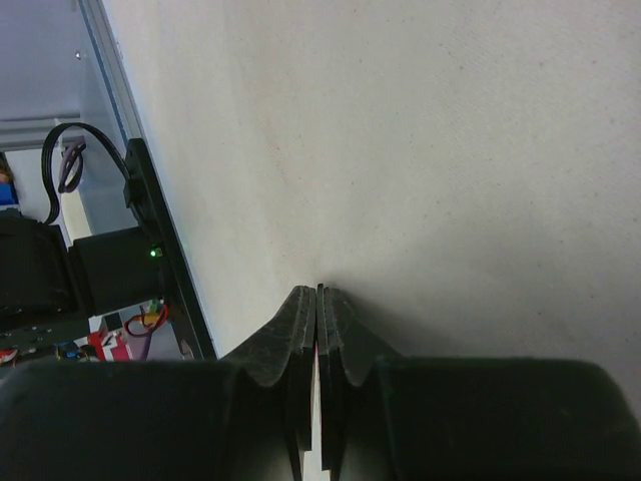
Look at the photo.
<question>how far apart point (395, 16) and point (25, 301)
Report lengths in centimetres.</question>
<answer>27.1</answer>
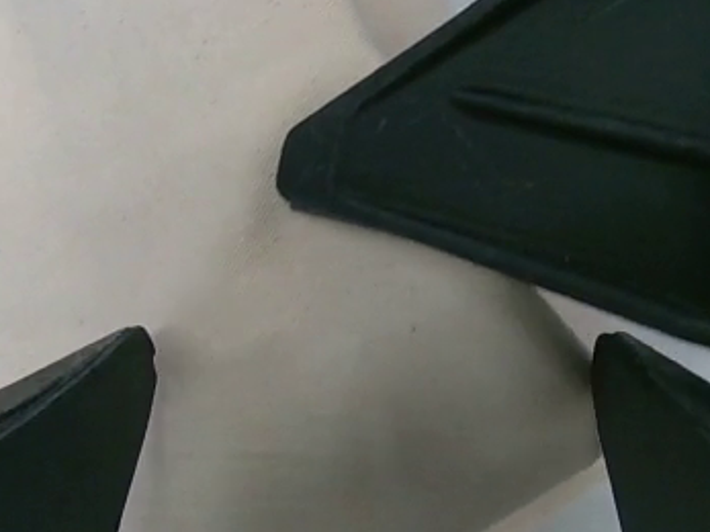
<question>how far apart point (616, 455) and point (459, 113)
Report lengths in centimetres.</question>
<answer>6.3</answer>
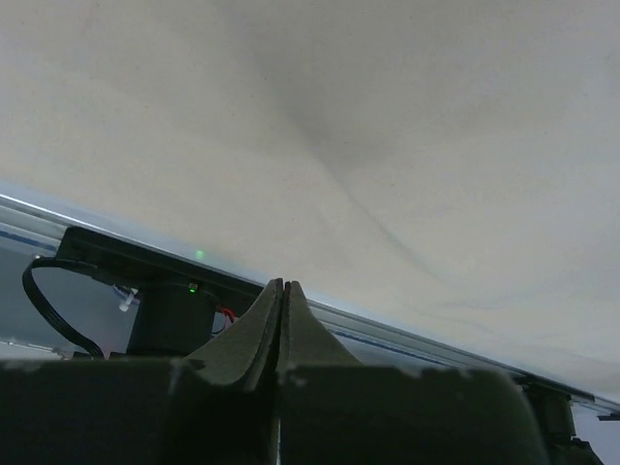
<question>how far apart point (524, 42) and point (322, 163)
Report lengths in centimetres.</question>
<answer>9.1</answer>
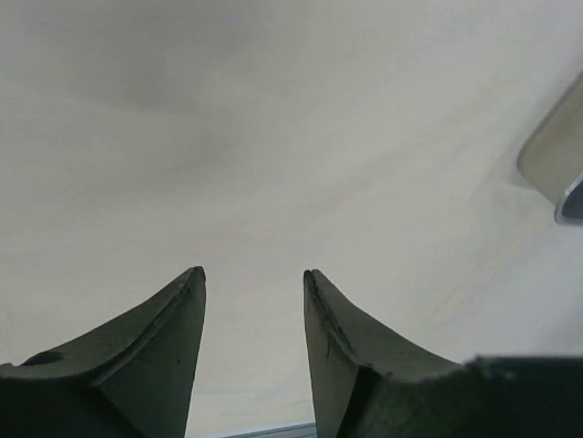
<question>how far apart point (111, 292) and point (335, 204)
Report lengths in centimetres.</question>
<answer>13.9</answer>
